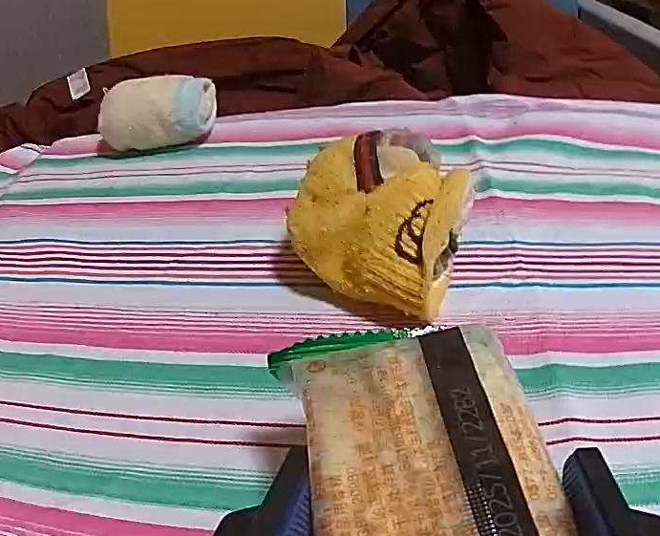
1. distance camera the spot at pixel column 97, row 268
about 248 millimetres
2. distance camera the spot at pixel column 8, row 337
about 212 millimetres
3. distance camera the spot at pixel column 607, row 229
about 244 millimetres
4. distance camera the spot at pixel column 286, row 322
about 210 millimetres
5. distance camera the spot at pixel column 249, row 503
about 148 millimetres
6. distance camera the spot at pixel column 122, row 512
about 146 millimetres
